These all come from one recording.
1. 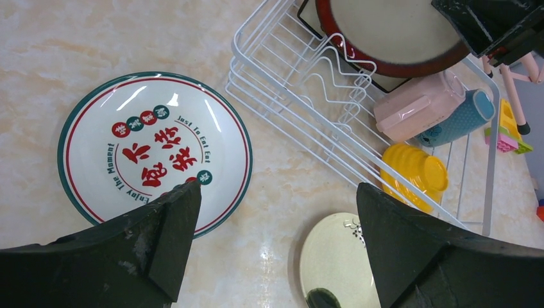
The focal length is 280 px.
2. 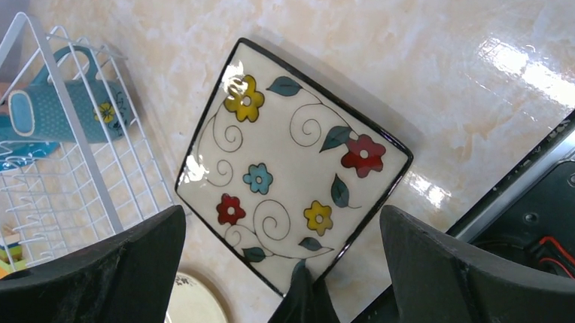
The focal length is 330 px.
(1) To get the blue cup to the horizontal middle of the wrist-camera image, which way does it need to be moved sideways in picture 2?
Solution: Right
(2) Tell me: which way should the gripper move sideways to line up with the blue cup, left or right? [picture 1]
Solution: Right
